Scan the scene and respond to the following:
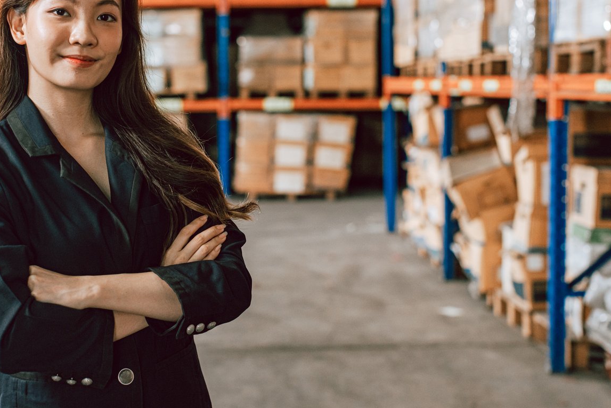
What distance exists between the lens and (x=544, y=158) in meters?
4.82

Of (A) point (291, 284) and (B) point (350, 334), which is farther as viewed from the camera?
(A) point (291, 284)

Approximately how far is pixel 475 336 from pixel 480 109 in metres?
1.94

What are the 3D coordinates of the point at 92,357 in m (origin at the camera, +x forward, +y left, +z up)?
(1.55, 0.40, -0.29)

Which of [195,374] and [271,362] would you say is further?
[271,362]

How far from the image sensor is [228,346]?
469cm

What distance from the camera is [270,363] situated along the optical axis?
4.44 metres

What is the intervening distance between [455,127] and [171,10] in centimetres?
441

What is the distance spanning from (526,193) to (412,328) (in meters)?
1.06

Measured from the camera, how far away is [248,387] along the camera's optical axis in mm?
4094

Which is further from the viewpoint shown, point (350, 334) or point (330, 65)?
point (330, 65)

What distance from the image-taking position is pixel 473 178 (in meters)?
5.40

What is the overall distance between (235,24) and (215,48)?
509 mm

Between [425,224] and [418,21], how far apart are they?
1.69 metres

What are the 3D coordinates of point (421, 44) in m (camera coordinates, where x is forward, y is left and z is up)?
(6.75, -0.95, 1.31)

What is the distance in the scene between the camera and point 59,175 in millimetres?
1593

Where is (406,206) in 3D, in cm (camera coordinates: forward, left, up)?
(776, -95, -2)

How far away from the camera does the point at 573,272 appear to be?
4.55 metres

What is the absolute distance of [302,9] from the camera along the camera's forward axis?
34.6ft

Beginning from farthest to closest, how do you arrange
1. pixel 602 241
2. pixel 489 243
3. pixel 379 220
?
pixel 379 220 > pixel 489 243 > pixel 602 241

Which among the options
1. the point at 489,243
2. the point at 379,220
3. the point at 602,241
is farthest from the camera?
the point at 379,220

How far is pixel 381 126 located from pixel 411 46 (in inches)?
145

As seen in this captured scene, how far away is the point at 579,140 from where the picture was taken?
14.9 ft
